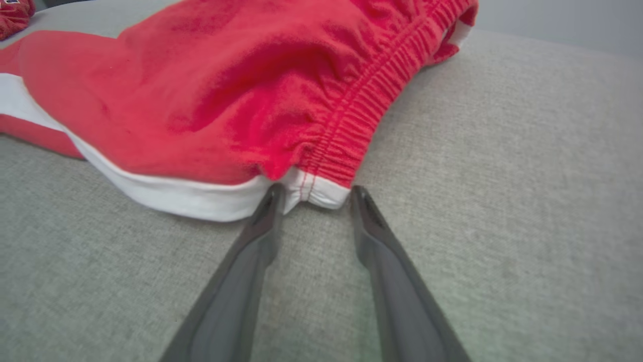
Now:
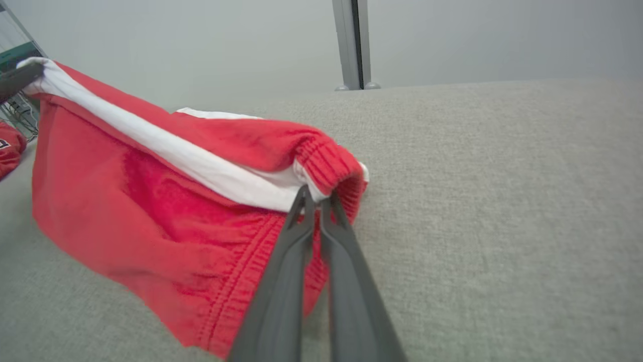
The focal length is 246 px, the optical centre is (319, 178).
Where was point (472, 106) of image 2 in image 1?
[546, 55]
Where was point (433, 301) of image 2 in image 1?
[515, 203]
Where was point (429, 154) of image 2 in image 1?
[506, 83]
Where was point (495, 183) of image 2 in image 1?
[573, 121]
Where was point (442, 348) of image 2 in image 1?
[524, 242]
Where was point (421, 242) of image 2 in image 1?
[501, 153]
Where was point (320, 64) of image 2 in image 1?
out of view
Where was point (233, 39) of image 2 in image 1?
out of view
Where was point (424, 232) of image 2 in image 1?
[504, 145]
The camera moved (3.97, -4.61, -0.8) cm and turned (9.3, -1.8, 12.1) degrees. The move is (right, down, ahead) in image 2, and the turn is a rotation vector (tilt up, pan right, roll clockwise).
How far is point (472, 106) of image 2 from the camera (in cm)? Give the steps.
Match in image 1: (546, 55)
Lens distortion: too large to triangulate
Estimated depth ≈ 21.9 cm
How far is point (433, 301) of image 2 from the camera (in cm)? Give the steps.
Match in image 1: (515, 203)
Lens distortion: small
With the camera's turn undone = (515, 203) rotated by (-9.3, 1.8, -12.1) degrees = (537, 200)
Shift in x = 537 - 433 = 104 px
Pixels from centre = 537 - 319 = 218 px
Depth = (focal length · move right - pixels from centre · move ahead) / shift = (246 · 3.97 - 218 · (-0.8)) / 104 = (976.62 - (-174.4)) / 104 = 1151.02 / 104 = 11.1 cm
